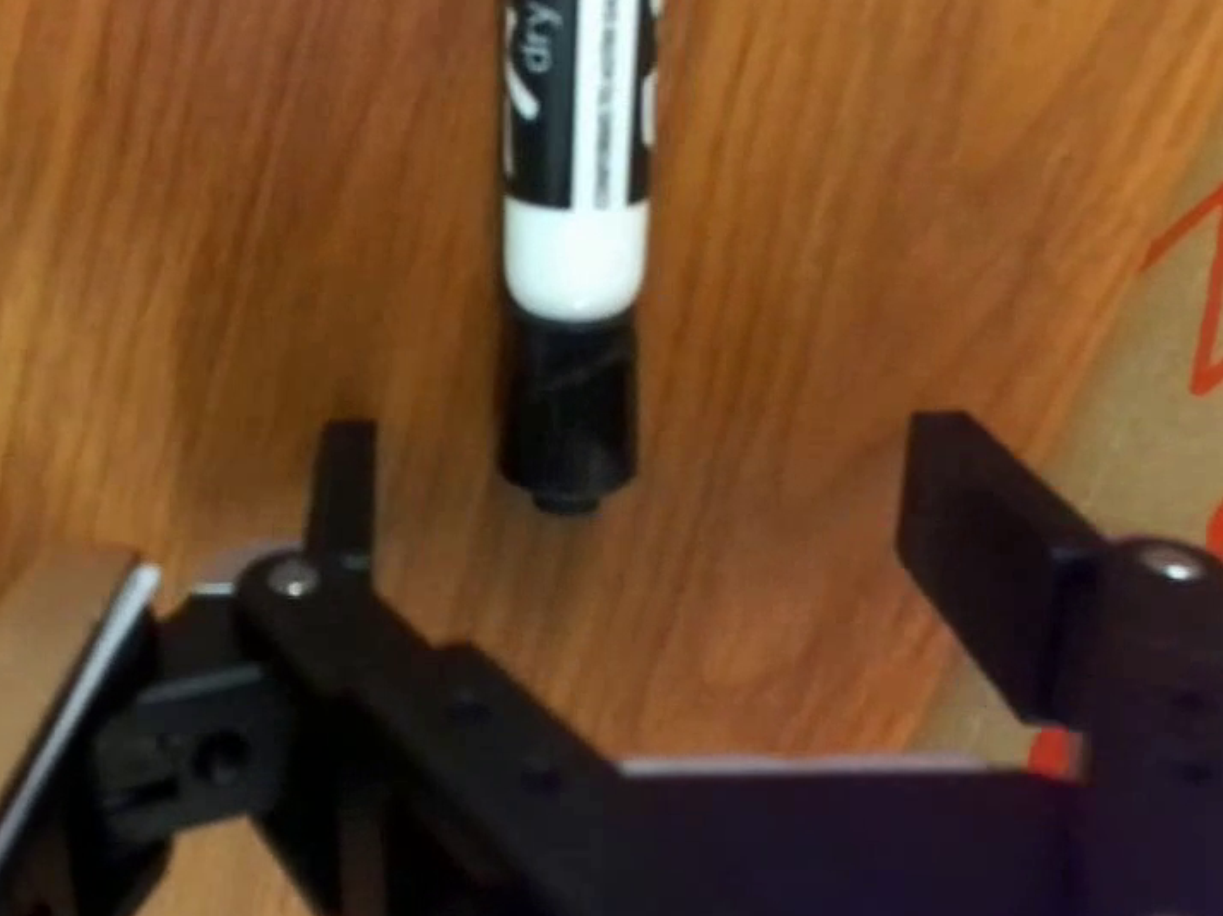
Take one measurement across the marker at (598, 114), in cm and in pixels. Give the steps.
Physical span ≈ 1.8 cm
Endpoints: (504, 109), (652, 118)
Span in pixels = √((652 - 504)² + (118 - 109)²) = 148 px
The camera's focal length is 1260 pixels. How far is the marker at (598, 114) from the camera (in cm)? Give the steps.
Distance from the camera = focal length · physical span / span in pixels = 1260 · 1.8 / 148 = 15.3 cm
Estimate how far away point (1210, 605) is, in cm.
12.1
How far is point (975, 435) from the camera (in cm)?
16.8
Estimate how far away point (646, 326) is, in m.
0.175
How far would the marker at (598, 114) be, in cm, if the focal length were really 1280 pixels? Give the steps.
Distance from the camera = focal length · physical span / span in pixels = 1280 · 1.8 / 148 = 15.6 cm
